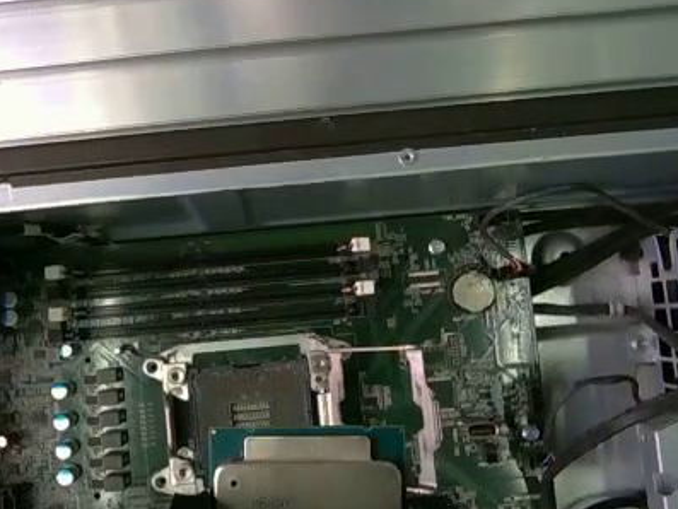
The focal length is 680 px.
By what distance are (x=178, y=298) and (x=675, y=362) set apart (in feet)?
0.794

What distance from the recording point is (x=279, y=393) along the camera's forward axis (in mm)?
327

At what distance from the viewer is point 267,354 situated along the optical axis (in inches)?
13.00

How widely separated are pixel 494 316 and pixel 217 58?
202 millimetres

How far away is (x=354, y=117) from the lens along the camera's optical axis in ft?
0.637

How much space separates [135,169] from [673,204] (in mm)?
263

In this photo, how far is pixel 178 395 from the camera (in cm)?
32.4

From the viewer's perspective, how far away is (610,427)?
0.280m

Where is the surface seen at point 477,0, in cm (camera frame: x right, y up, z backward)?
(7.6, 14.1, -38.5)

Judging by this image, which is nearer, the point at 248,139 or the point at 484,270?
the point at 248,139

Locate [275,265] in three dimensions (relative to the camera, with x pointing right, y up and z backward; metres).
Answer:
(-0.032, -0.006, -0.334)

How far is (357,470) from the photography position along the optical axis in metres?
0.152

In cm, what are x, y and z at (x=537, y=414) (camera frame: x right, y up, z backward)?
(9.6, -7.8, -34.0)

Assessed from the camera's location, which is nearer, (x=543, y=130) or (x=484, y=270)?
(x=543, y=130)

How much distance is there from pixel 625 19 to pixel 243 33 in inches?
8.33

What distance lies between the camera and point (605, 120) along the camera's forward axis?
199mm

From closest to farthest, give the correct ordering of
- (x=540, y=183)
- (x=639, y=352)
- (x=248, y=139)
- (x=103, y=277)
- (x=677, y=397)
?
(x=248, y=139) → (x=677, y=397) → (x=540, y=183) → (x=103, y=277) → (x=639, y=352)

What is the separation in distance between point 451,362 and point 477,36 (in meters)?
0.180

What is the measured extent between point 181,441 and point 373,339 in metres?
0.106

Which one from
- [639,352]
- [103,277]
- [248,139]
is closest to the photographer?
[248,139]

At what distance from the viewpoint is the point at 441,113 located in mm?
196

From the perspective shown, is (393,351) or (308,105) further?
(308,105)

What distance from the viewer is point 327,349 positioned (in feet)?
1.082
